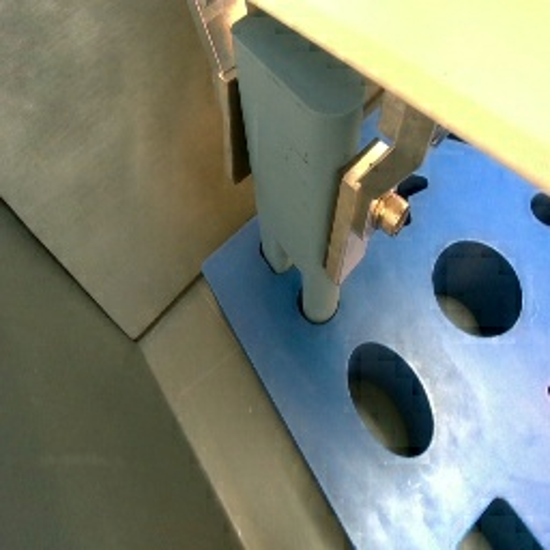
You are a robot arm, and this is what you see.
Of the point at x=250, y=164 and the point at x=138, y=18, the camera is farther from the point at x=138, y=18.
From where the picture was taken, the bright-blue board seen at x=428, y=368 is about 0.160 meters away.
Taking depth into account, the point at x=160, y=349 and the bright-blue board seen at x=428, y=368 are 0.176 meters apart.
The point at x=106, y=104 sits 0.218 meters from the camera.
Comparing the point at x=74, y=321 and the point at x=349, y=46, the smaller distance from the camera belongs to the point at x=349, y=46.
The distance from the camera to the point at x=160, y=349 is 0.243 meters.
